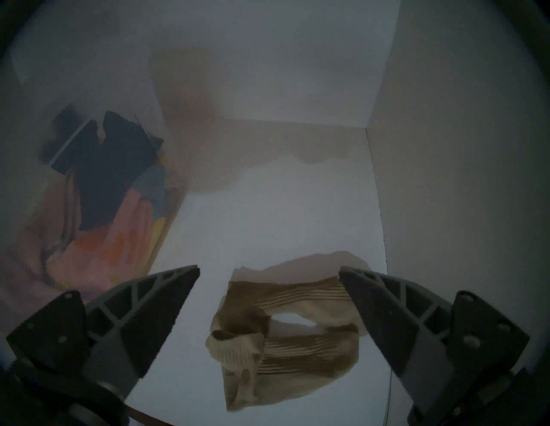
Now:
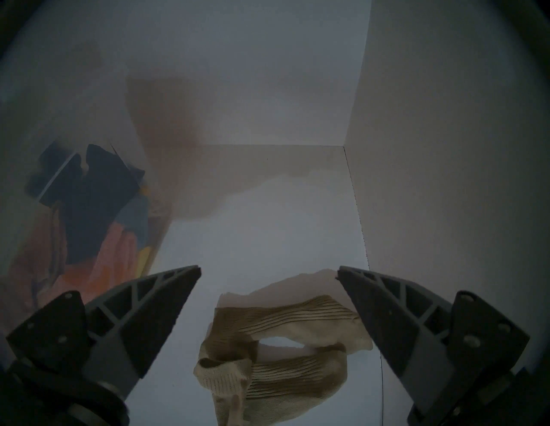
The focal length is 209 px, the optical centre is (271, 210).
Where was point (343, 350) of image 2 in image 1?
[356, 332]
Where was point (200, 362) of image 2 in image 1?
[213, 334]
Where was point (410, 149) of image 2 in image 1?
[441, 132]
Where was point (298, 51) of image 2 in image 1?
[327, 26]
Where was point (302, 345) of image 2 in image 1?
[314, 324]
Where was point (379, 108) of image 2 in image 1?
[409, 90]
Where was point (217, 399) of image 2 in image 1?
[227, 373]
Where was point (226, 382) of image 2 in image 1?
[238, 355]
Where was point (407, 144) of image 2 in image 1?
[438, 126]
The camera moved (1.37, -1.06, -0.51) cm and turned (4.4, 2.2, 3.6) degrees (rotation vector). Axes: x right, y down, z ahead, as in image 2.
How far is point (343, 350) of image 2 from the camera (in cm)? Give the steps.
Same point in image 1: (356, 332)
Lens distortion: too large to triangulate
Depth ≈ 20.9 cm
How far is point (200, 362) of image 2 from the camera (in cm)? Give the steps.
Same point in image 1: (213, 334)
Lens distortion: too large to triangulate
Depth ≈ 18.0 cm
